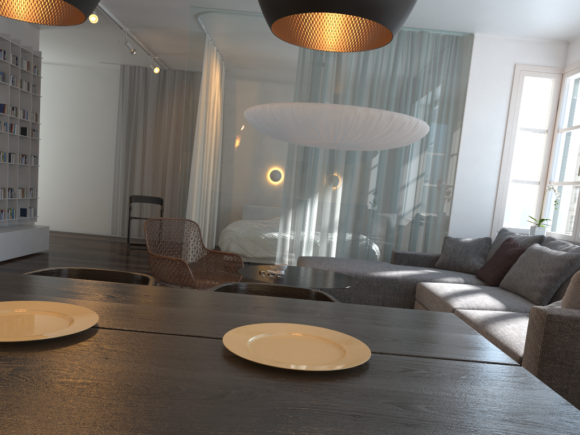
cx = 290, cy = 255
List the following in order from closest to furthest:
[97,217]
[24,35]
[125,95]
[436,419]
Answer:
[436,419]
[24,35]
[125,95]
[97,217]

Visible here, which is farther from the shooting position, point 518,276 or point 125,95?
point 125,95

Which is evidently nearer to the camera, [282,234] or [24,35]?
[282,234]

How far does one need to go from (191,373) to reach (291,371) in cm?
21

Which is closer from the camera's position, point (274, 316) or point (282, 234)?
point (274, 316)

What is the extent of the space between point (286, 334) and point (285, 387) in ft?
1.14

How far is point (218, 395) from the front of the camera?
2.99ft

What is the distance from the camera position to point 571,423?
93cm

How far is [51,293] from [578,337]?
2043 millimetres

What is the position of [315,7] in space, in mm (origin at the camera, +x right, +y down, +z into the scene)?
(50, -488, 988)

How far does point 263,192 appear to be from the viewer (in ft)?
17.2

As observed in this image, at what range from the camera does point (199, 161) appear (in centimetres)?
521

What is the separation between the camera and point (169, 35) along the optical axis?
613cm

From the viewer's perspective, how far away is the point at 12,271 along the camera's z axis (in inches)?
198

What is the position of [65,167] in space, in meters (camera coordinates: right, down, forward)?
(-3.80, -1.48, 8.49)

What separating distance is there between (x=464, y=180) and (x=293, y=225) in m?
1.85

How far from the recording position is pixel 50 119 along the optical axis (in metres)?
8.38

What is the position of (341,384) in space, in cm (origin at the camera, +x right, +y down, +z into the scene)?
(10, 26, 102)

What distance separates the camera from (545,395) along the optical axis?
106 centimetres

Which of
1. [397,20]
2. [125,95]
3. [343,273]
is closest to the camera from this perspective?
[397,20]

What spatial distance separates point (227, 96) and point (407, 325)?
13.6 ft

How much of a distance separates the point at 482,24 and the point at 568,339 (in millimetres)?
3755

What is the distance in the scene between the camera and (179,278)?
397 cm
